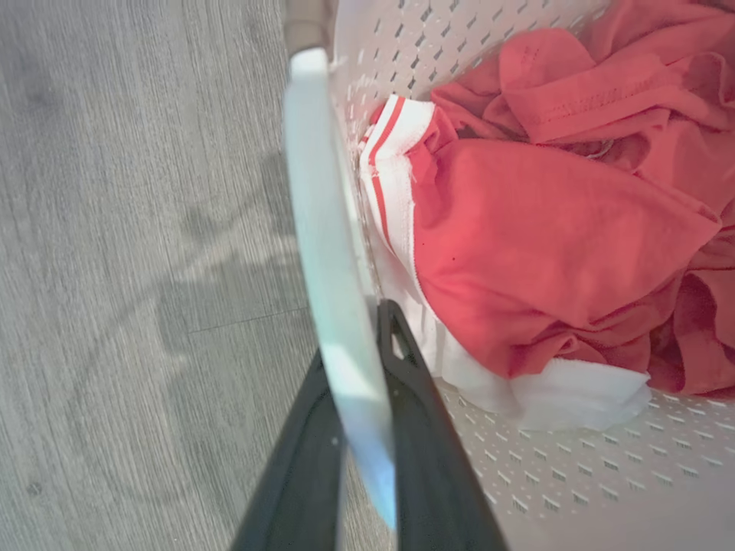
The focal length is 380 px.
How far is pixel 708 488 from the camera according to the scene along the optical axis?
0.491ft

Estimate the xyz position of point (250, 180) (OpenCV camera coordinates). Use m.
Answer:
(-0.075, -0.062, 0.244)

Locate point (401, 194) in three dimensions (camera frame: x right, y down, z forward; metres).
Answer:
(0.016, -0.037, 0.171)

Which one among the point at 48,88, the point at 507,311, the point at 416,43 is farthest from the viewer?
the point at 48,88

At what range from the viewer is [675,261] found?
164mm

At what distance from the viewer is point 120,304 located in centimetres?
24.3

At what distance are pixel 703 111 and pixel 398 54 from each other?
141 mm

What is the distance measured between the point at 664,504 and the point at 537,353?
7.7 centimetres

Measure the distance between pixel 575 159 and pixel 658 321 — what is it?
0.095 m

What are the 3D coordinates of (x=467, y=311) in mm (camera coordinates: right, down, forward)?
(48, 17, 178)

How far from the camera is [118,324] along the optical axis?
24.4cm

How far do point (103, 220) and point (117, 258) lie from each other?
2.5 centimetres

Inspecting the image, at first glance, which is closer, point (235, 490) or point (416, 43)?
point (416, 43)

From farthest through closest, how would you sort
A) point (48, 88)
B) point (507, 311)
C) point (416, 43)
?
point (48, 88) > point (507, 311) > point (416, 43)

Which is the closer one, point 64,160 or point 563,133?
point 563,133

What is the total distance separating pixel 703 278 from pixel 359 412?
215mm

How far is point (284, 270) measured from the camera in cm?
25.0

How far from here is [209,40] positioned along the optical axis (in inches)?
9.22

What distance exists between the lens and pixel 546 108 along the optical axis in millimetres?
162

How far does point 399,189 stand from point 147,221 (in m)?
0.169

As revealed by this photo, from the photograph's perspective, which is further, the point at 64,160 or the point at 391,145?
the point at 64,160

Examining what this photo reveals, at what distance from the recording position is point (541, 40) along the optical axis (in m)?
0.168

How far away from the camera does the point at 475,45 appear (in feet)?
0.564
